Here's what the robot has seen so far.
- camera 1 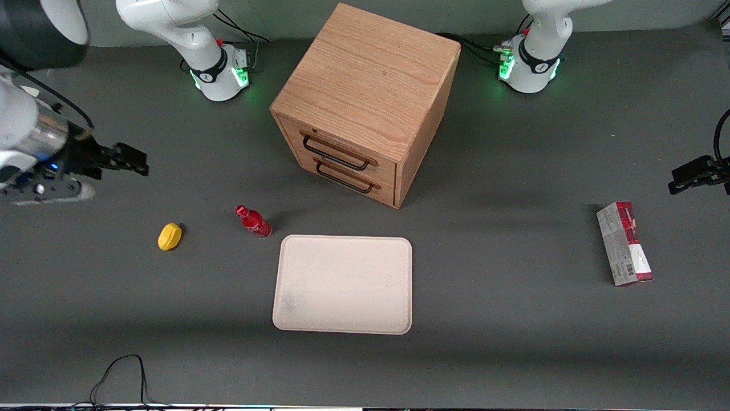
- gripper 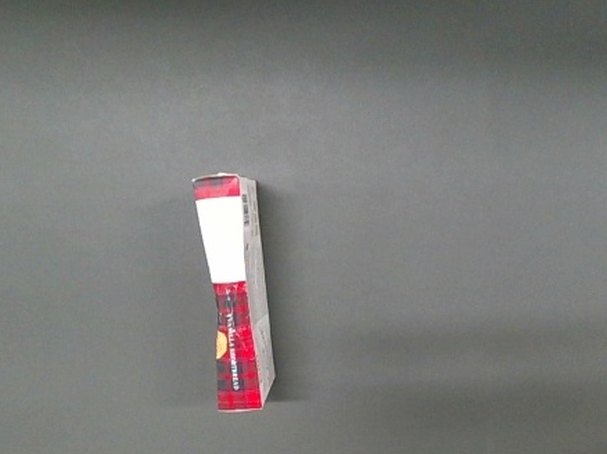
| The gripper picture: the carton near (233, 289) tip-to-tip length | 0.213 meters |
